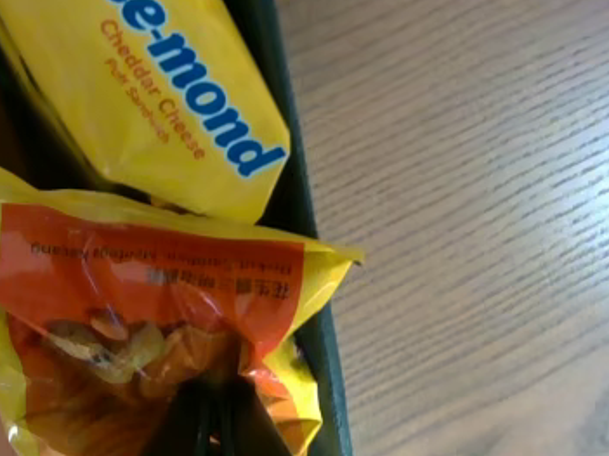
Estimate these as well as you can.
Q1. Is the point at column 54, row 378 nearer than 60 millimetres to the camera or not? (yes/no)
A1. no

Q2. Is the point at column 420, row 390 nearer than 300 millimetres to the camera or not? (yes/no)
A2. yes

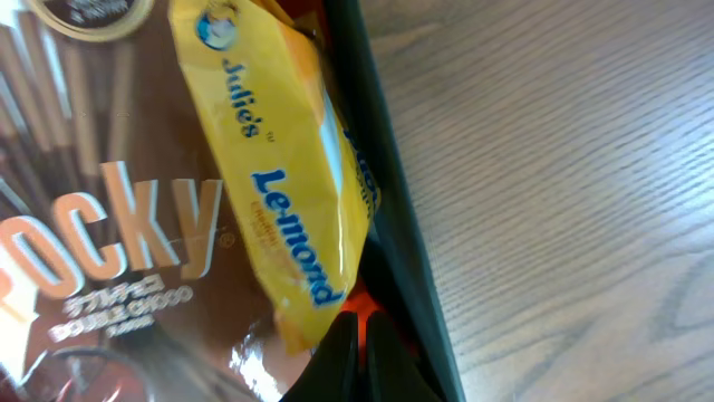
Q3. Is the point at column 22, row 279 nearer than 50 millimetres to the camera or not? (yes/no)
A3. no

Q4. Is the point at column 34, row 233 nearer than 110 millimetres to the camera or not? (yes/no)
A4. yes

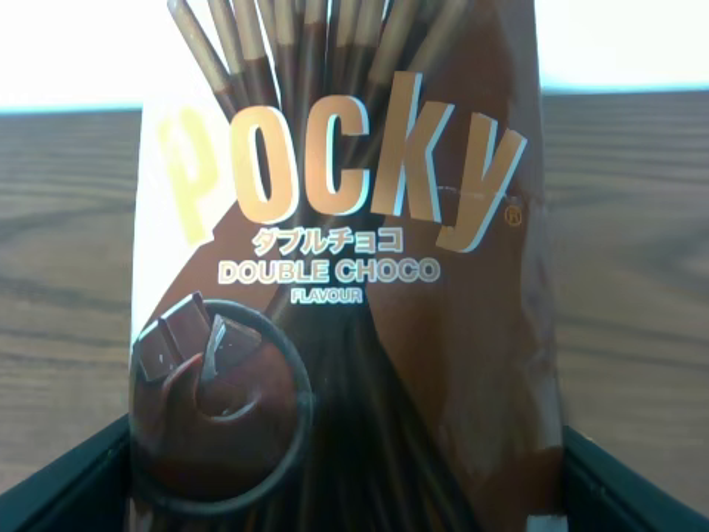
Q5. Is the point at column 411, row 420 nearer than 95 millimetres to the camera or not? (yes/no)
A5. yes

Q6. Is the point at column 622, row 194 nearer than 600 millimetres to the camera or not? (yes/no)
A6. yes

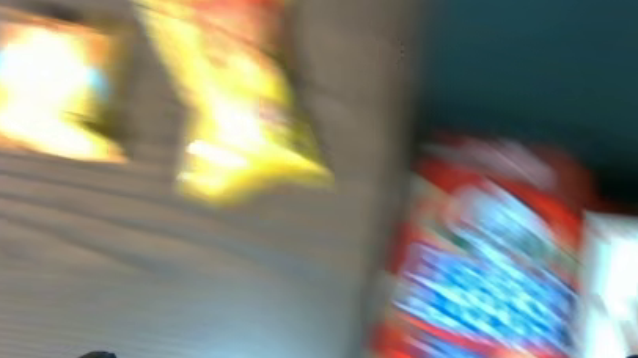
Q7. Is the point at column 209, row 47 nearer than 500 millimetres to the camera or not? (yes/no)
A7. yes

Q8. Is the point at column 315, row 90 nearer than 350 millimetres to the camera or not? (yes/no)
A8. yes

